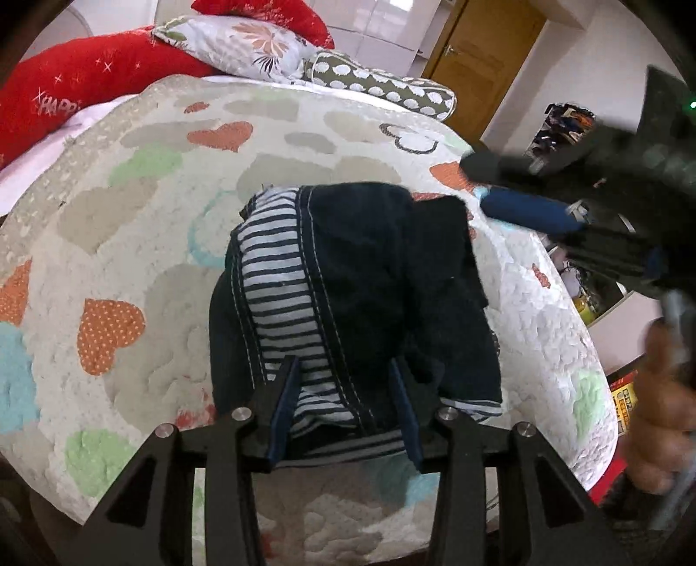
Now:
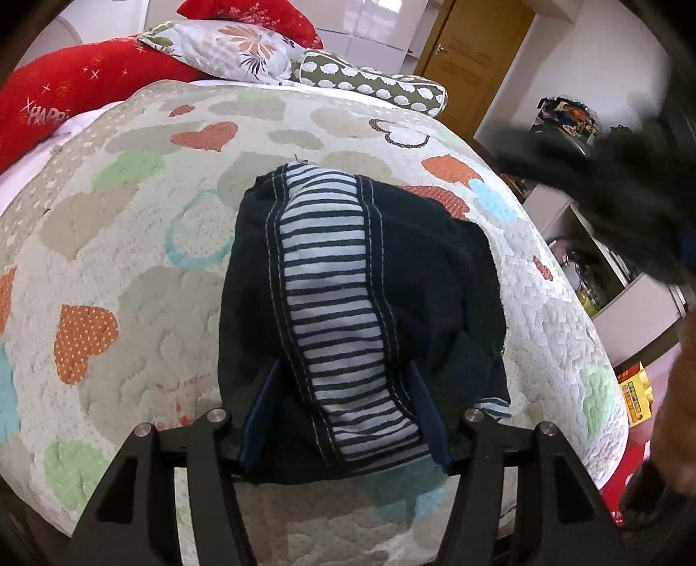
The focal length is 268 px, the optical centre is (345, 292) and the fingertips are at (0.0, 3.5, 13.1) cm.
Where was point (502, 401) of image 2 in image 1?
[491, 402]
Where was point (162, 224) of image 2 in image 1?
[183, 223]
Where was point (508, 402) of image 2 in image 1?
[499, 402]
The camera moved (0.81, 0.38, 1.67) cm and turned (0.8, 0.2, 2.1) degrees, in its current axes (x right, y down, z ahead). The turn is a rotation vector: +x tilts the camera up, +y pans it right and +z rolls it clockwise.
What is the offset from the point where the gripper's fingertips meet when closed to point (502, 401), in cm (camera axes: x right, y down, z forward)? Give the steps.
Same point in image 1: (491, 402)
Lens distortion: too large to triangulate
Estimated depth ≈ 11.9 cm
Right of the camera ≈ 8.5 cm
Down from the camera ≈ 5.9 cm
From the fingertips = (right, down, depth) − fingertips = (8.5, 5.9, 11.9) − (0.0, 3.5, 13.1) = (8.5, 2.4, -1.2) cm
Between the fingers? no
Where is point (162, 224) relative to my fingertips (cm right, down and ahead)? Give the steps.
Same point in image 1: (183, 223)
Lens distortion: too large to triangulate
Estimated depth ≈ 16.4 cm
Right of the camera ≈ -13.9 cm
Down from the camera ≈ -5.1 cm
From the fingertips = (right, down, depth) − fingertips = (-13.9, -5.1, 16.4) − (0.0, 3.5, 13.1) = (-13.9, -8.6, 3.3) cm
Between the fingers? no
